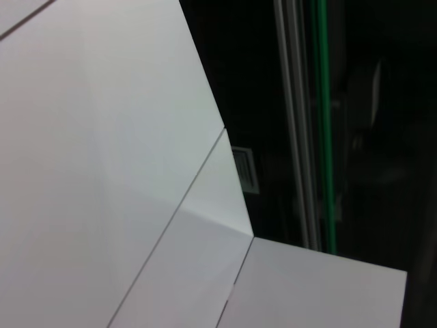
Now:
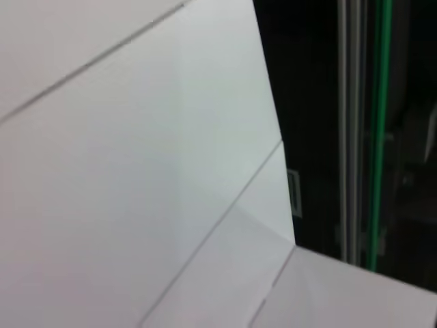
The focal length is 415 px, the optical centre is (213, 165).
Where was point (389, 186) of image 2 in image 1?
[340, 153]
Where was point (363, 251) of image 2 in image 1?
[322, 219]
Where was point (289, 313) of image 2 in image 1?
[255, 311]
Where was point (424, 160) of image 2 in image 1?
[371, 124]
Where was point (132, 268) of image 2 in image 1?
[57, 313]
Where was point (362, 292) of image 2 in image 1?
[327, 276]
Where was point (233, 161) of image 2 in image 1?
[172, 161]
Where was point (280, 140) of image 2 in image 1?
[223, 128]
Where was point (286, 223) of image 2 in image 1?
[241, 215]
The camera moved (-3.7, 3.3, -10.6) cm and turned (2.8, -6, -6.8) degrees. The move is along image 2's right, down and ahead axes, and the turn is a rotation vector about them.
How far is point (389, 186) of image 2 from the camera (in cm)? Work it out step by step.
In image 1: (340, 153)
Lens distortion: small
Without the rotation = (340, 153) rotated by (-2.8, 6, 6.8) degrees = (389, 192)
Disparity in y = 192 - 186 = 6 px, too small to triangulate
Estimated depth ≈ 305.0 cm
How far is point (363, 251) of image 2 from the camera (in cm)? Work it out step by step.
In image 1: (322, 219)
Lens distortion: small
Without the rotation = (322, 219) rotated by (-2.8, 6, 6.8) degrees = (362, 258)
Disparity in y = 258 - 251 = 7 px, too small to triangulate
Estimated depth ≈ 344.5 cm
